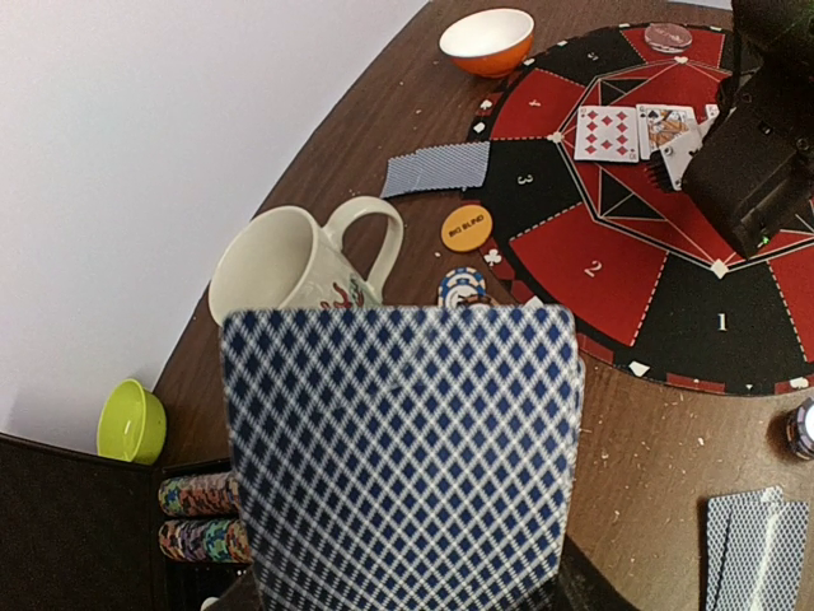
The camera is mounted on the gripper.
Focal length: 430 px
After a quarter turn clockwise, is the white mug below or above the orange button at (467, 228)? above
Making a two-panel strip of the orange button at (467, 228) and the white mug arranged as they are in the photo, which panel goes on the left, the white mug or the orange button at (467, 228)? the white mug
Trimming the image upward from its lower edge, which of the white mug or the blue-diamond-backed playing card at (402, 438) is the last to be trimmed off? the white mug
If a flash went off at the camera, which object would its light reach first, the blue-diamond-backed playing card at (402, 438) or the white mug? the blue-diamond-backed playing card
